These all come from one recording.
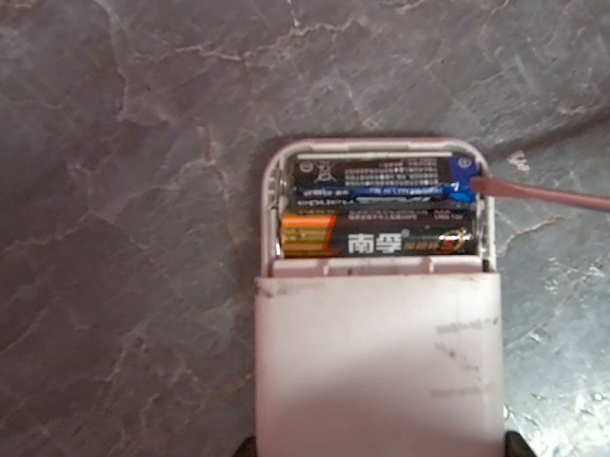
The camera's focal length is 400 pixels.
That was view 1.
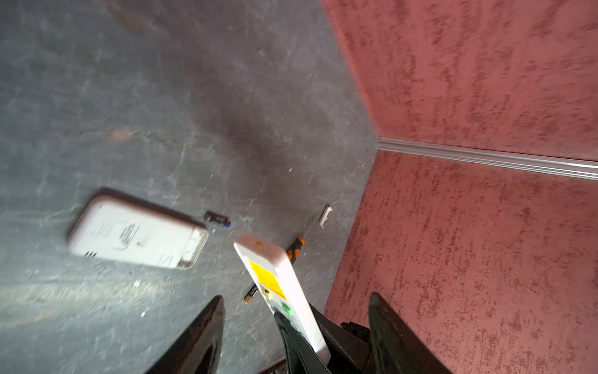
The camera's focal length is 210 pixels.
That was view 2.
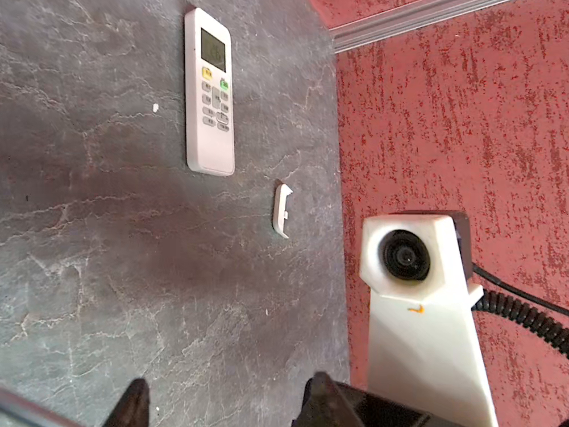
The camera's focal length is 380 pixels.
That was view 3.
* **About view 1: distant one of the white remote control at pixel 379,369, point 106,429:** point 106,429
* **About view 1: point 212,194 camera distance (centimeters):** 11
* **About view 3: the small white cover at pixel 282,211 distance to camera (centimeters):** 45
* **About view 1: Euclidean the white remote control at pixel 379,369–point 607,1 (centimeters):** 11
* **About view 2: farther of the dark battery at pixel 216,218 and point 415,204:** point 415,204
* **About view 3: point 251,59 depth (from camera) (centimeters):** 42
